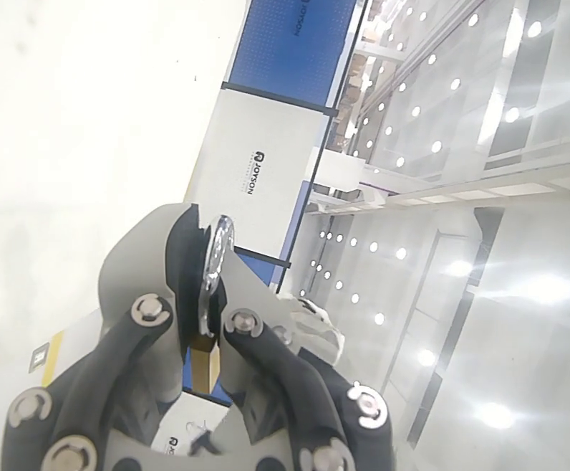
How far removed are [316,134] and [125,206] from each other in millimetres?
3009

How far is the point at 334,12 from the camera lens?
124.95 inches

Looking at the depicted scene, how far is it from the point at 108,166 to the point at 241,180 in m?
2.962

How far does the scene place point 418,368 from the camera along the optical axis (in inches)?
253.19

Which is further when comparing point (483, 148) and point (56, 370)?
point (483, 148)

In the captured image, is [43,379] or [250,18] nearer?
[43,379]

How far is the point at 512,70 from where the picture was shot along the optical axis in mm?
5629

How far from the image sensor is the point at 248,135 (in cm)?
322.3

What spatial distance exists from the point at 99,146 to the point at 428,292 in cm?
718.0

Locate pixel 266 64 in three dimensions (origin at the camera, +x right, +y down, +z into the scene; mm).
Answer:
(-169, -1573, 3191)

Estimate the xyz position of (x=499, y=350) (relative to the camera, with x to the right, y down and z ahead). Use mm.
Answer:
(2837, 1544, 5111)

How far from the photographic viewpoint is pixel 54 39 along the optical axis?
0.631 ft

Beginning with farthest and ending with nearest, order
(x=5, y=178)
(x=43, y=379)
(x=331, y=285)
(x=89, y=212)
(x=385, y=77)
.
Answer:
(x=331, y=285)
(x=385, y=77)
(x=43, y=379)
(x=89, y=212)
(x=5, y=178)

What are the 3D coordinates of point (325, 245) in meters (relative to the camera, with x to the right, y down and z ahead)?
(1.018, 0.260, 9.315)

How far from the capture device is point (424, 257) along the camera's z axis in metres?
7.123

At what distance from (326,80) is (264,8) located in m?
0.879

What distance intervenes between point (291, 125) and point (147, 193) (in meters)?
2.926

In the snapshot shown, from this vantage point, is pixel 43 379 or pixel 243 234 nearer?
pixel 43 379

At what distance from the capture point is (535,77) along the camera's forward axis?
5.214m

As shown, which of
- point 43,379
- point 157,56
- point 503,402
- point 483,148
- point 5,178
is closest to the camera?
point 5,178

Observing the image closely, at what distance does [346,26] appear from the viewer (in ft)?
10.465

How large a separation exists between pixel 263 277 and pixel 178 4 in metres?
3.041

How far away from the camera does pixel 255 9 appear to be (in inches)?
123.53
